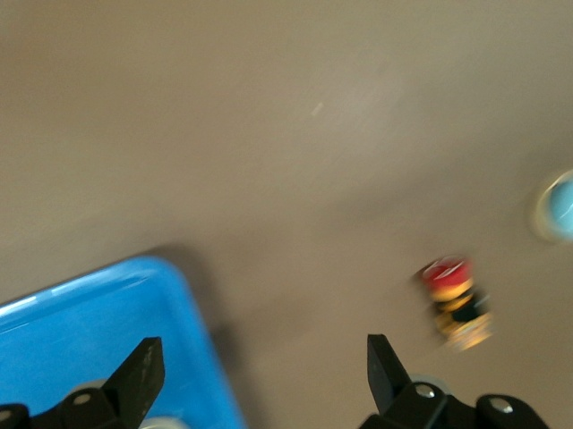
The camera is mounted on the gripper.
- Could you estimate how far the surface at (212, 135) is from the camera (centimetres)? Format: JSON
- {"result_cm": 31.3}
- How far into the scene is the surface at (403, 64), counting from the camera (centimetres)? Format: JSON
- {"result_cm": 32.2}
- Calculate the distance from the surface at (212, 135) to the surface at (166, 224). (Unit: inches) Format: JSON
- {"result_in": 3.6}
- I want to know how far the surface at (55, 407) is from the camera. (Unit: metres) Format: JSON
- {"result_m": 0.101}
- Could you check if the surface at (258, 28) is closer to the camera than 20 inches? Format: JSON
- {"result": true}
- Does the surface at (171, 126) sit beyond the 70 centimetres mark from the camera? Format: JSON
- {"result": false}
